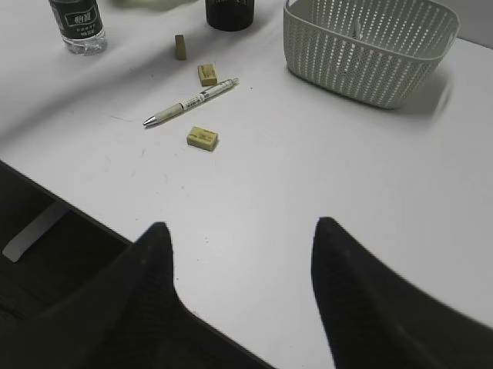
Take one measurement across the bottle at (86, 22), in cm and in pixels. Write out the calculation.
Real size ≈ 5.7 cm
Edges: (59, 30), (101, 19)
Size in the image = √((101 - 59)² + (30 - 19)²) = 43 px
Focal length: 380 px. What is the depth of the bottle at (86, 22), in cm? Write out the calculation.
Distance = focal length · real size / size in the image = 380 · 5.7 / 43 = 50.4 cm
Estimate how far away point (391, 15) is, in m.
0.541
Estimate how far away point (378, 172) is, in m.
0.432
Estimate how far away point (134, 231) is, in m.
0.375
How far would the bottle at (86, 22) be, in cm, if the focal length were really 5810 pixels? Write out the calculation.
Distance = focal length · real size / size in the image = 5810 · 5.7 / 43 = 770.2 cm
